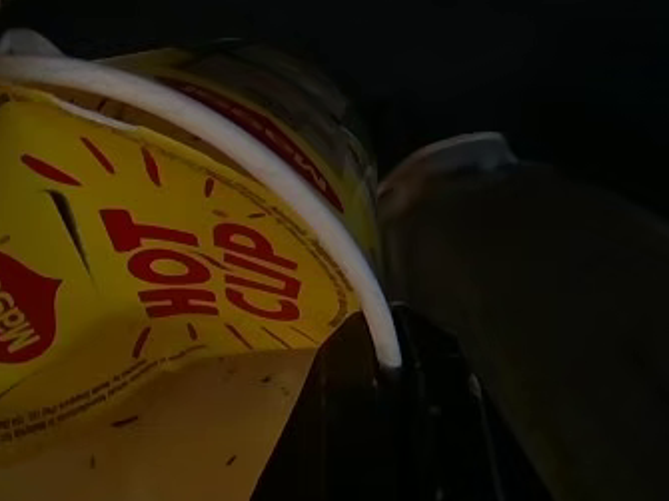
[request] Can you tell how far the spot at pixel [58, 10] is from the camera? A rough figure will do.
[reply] Around 24 in.
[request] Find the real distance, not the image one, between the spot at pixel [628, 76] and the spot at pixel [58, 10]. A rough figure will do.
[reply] Around 17 in.
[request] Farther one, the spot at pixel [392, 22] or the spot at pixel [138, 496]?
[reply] The spot at pixel [392, 22].
